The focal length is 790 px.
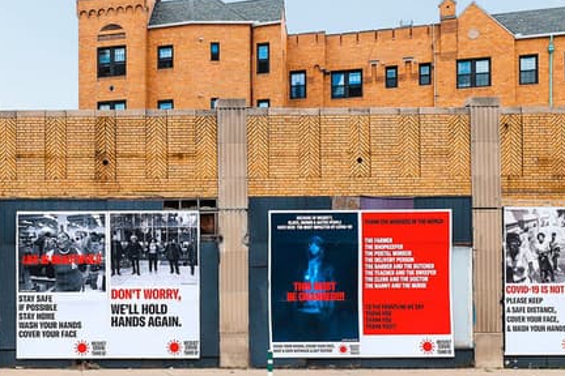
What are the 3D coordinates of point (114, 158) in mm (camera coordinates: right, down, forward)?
(-4320, -757, 20000)

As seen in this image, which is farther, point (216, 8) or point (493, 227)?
point (216, 8)

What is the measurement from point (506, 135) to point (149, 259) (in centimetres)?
977

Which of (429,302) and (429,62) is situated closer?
(429,302)

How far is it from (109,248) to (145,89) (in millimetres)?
25522

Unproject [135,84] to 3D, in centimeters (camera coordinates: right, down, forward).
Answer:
(-828, -584, 4388)

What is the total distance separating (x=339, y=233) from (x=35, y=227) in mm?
7752

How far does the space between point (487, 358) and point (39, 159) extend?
41.0 ft

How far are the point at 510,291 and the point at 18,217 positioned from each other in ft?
41.7

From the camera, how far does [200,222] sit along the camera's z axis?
20.1 meters

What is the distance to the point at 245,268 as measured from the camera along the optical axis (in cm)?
2002

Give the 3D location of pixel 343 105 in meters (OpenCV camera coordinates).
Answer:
(3.49, -4.82, 46.20)

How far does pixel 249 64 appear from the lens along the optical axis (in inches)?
1766

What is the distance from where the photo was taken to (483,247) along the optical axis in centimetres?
2060

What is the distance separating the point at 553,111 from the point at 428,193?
394 centimetres

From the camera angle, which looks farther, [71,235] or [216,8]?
[216,8]

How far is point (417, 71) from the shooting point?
153 feet

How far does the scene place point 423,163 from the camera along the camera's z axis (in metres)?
20.6

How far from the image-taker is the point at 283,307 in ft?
65.9

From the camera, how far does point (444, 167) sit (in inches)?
814

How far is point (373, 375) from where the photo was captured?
19.3 metres
